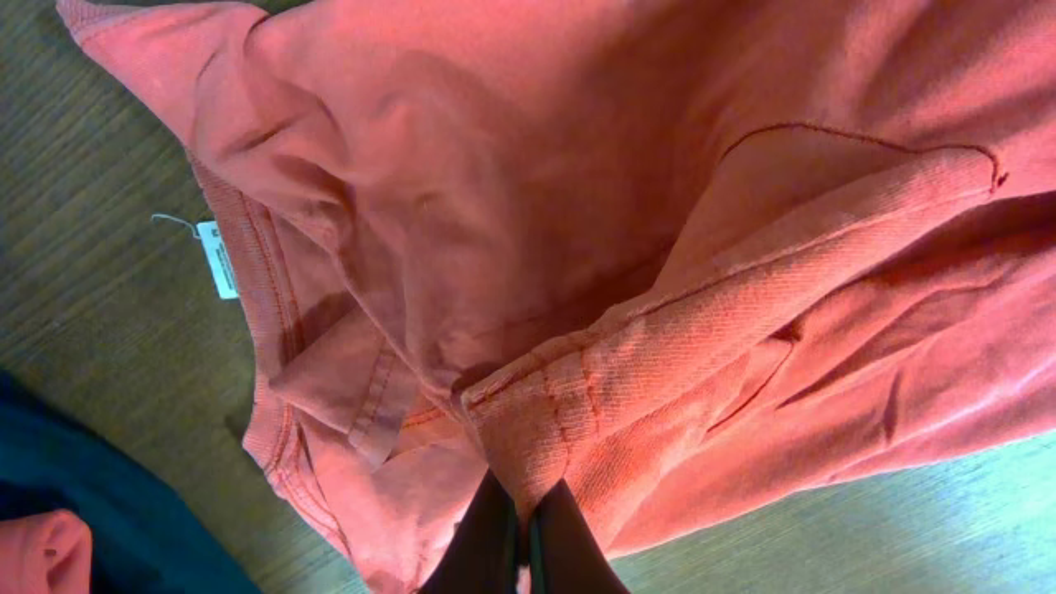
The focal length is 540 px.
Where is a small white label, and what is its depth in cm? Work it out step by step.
Pixel: (218, 258)
Endpoints: (205, 221), (230, 298)
Size in pixels = √((230 − 205)² + (298 − 221)²) = 81 px
Physical size ≈ 3.2 cm
Depth = focal length × physical size ÷ size in pixels = 540 × 3.2 ÷ 81 = 21.3 cm
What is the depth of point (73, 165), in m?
0.201
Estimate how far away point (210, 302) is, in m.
0.221
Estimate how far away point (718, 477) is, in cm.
23.9
